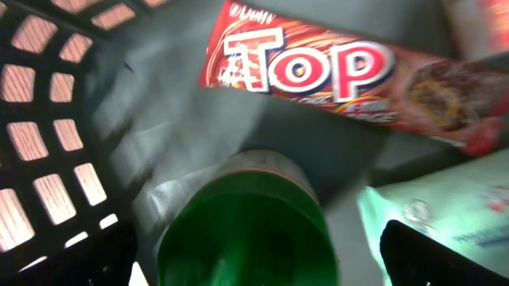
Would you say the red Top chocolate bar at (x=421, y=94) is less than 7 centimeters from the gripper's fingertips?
no
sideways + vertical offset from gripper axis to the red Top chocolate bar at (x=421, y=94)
9.1 centimeters right, 3.5 centimeters up
